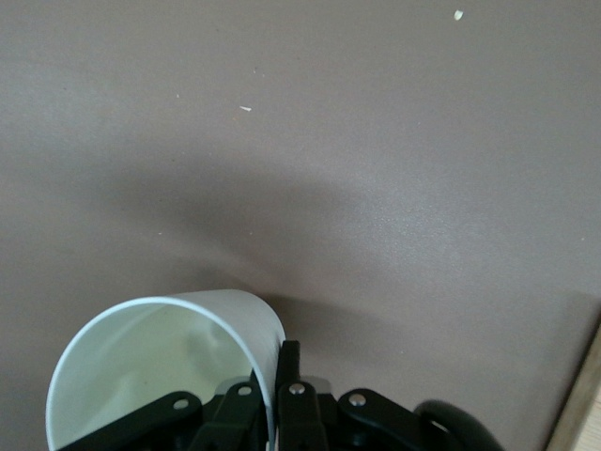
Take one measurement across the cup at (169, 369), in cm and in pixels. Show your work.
True size ~ 7.7 cm
Edge pixels: (55, 371), (276, 369)
Apparent size = sqrt((276 - 55)**2 + (371 - 369)**2) = 221 px
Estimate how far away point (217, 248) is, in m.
0.206
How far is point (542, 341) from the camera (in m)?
0.203
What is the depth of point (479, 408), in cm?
20.5
